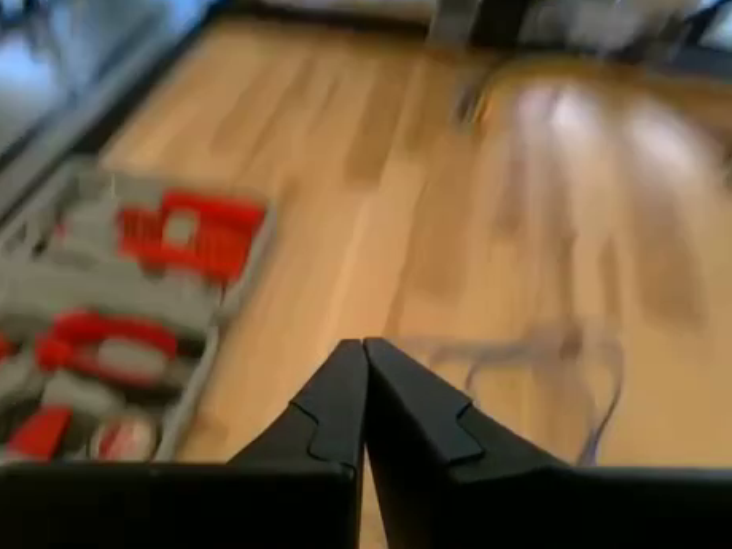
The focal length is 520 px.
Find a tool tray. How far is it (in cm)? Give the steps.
Position in the image: (88, 191)
Endpoints: (24, 209), (261, 262)
Apparent size = √((261 - 24)² + (262 - 209)²) = 243 px
Real size ≈ 20.7 cm
Distance = focal length × real size / apparent size = 520 × 20.7 / 243 = 44.3 cm
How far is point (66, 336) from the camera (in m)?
0.352
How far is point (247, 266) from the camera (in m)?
0.395
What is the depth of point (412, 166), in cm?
49.9
